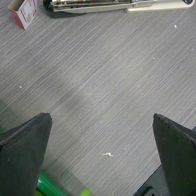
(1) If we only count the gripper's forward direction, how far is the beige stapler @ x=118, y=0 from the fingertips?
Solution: approx. 22.3 centimeters
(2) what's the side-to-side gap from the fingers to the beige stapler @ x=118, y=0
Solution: right: 2.7 centimeters
